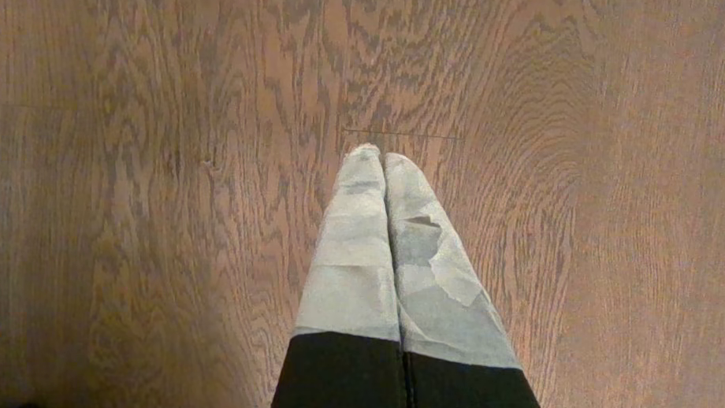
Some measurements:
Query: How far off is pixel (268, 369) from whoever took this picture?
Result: 553mm
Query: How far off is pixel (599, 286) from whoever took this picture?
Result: 577mm
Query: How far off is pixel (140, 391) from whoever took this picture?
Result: 546mm
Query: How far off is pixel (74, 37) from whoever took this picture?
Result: 493mm
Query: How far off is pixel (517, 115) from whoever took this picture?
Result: 542mm
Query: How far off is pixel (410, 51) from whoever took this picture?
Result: 523mm
